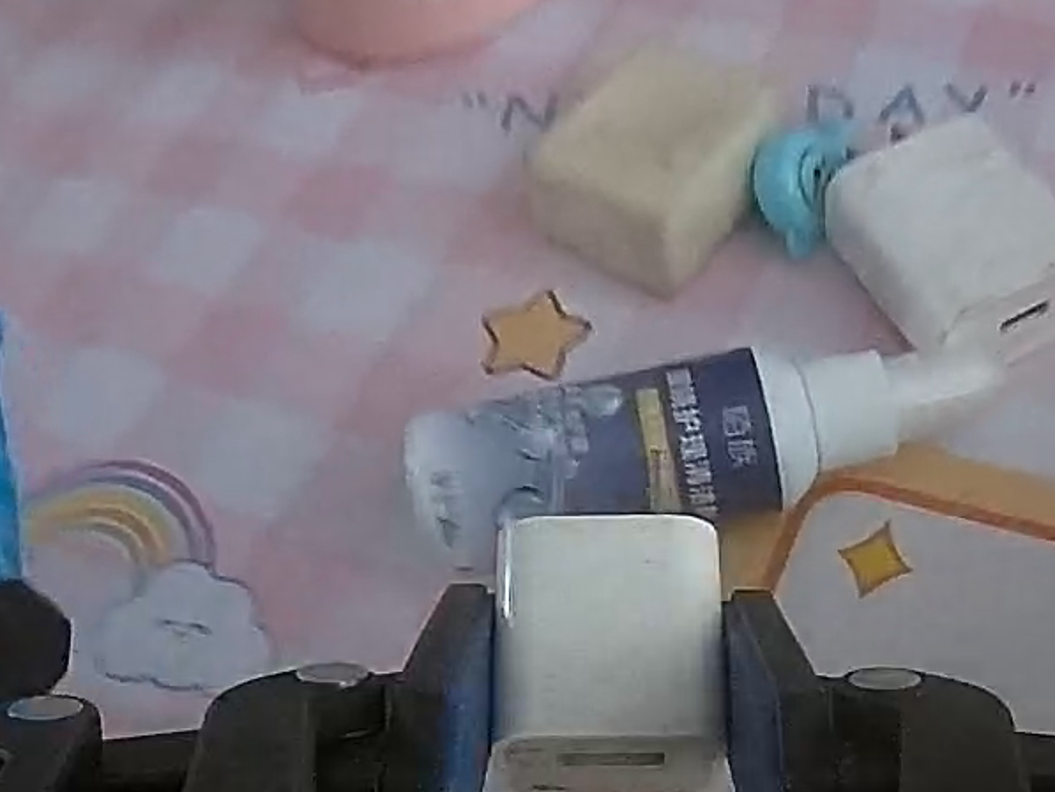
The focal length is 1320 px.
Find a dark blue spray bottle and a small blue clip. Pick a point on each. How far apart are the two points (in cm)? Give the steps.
Dark blue spray bottle: pixel (645, 449), depth: about 24.8 cm
Small blue clip: pixel (796, 184), depth: about 30.1 cm
Offset across the image: about 6.6 cm
Depth offset = 30.1 - 24.8 = 5.3 cm
Total distance = sqrt(offset across the image^2 + depth offset^2) = sqrt(6.6^2 + 5.3^2) = 8.5 cm
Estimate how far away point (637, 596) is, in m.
0.134
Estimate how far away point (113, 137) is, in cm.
38.7
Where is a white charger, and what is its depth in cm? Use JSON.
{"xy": [963, 237], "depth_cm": 27.4}
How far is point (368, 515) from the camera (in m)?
0.285
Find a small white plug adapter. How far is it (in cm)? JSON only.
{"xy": [605, 679], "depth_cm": 12.8}
